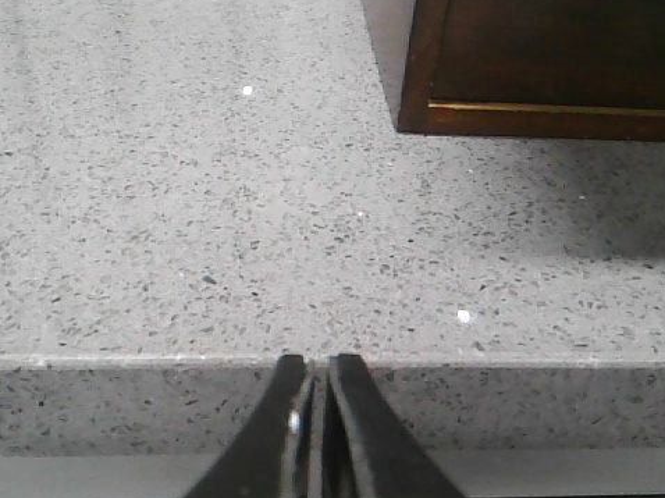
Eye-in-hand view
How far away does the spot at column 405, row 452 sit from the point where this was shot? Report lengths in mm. 85 millimetres
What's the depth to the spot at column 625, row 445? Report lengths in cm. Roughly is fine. 22 centimetres
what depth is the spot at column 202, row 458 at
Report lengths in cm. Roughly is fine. 21 centimetres
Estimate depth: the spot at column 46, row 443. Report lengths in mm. 202 millimetres
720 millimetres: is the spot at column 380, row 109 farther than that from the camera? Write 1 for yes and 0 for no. 0
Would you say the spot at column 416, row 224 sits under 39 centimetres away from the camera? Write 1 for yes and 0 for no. 1
